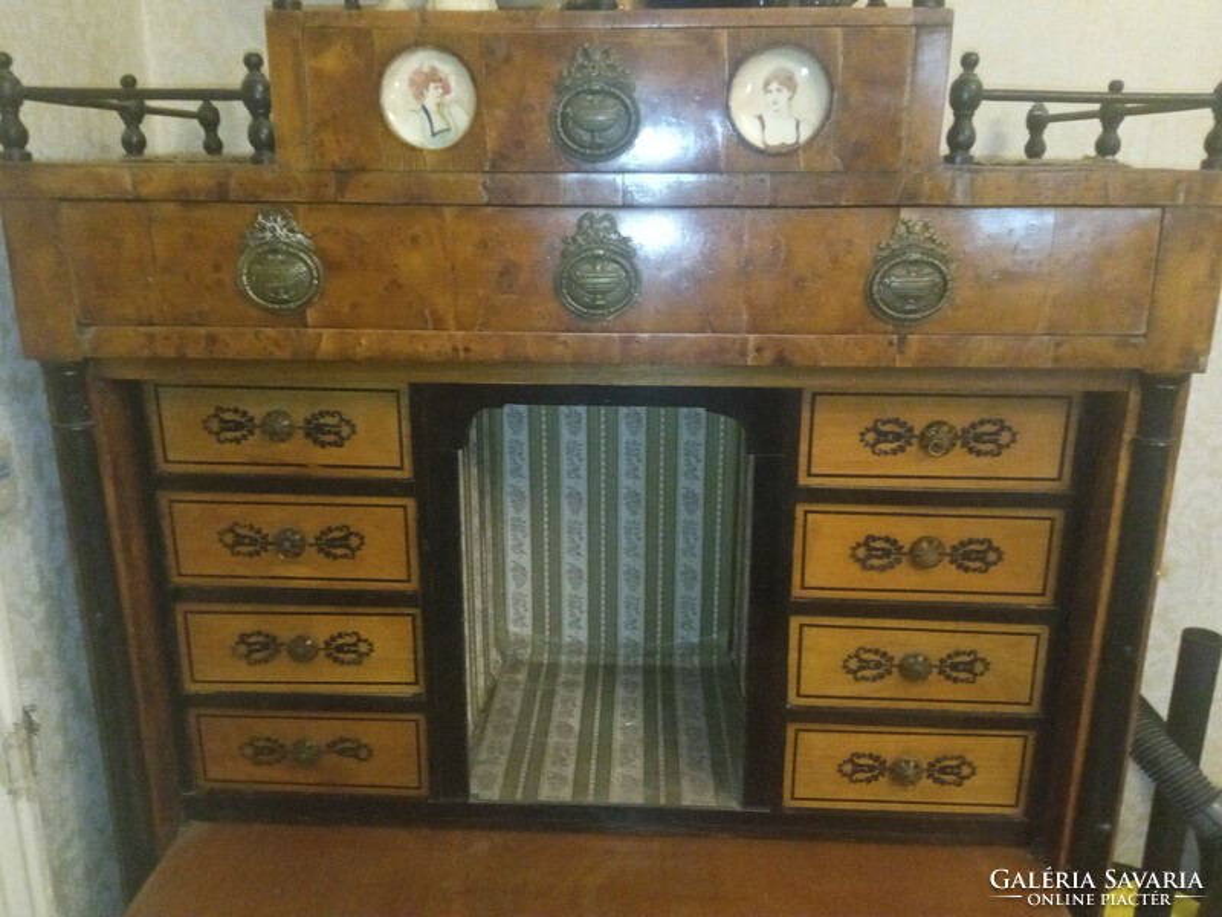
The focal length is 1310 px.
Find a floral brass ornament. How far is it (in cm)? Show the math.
Location: (594, 107)
Edges: (594, 46), (594, 161)
Span in pixels = 161 - 46 = 115 px
Real span ≈ 8.7 cm
Depth = focal length * real span / span in pixels = 1310 * 8.7 / 115 = 99.1 cm
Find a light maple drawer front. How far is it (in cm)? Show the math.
Location: (937, 442)
Edges: (802, 439), (1071, 442)
Span in pixels = sqrt((1071 - 802)^2 + (442 - 439)^2) = 269 px
Real span ≈ 22.5 cm
Depth = focal length * real span / span in pixels = 1310 * 22.5 / 269 = 109.6 cm
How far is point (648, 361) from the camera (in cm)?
105.1
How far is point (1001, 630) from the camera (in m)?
1.136
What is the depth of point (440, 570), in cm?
115.9
